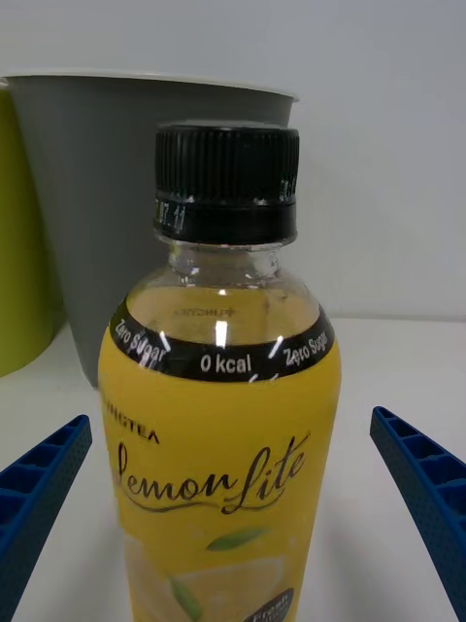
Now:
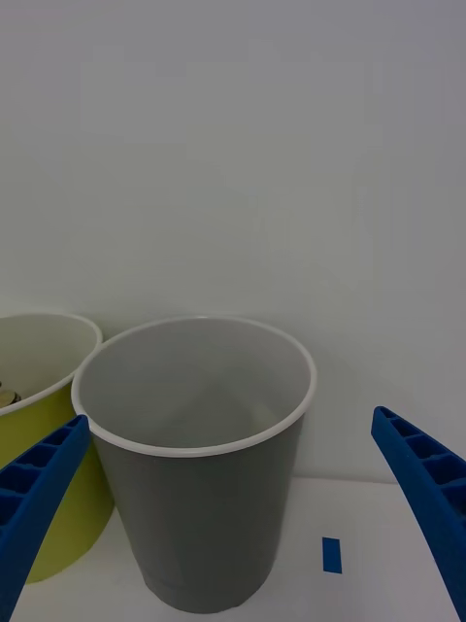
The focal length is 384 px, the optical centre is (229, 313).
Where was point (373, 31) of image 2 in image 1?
out of view
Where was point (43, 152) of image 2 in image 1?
out of view
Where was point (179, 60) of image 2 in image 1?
out of view
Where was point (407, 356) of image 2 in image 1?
[381, 151]
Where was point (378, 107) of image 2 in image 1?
out of view
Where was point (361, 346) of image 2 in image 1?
[335, 138]
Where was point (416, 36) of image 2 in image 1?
out of view
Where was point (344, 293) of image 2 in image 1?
[319, 64]
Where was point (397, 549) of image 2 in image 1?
[371, 358]
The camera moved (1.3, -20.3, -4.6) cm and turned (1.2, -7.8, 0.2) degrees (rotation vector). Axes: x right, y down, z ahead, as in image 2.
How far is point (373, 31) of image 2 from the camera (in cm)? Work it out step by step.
Same point in image 1: out of view, so can't triangulate
Depth ~ 29.8 cm
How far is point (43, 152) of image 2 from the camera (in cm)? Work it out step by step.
Same point in image 1: out of view, so can't triangulate
Depth ~ 37.1 cm
